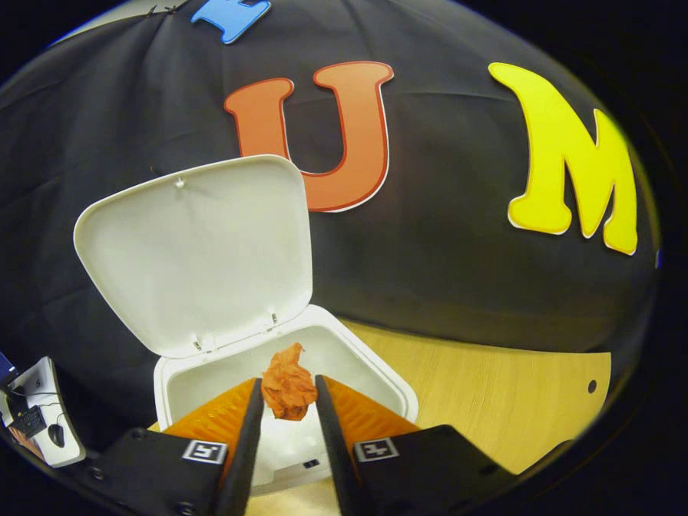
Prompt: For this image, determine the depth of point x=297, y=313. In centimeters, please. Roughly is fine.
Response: 28 cm.

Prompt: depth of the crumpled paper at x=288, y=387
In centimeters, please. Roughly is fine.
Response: 12 cm.

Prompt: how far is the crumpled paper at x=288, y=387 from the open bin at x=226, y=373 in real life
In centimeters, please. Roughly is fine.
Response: 17 cm.

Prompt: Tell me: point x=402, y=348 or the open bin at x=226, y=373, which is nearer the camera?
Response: The open bin at x=226, y=373.

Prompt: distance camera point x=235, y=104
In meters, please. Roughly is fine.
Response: 0.36 m.

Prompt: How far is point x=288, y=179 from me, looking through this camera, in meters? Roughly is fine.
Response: 0.21 m.

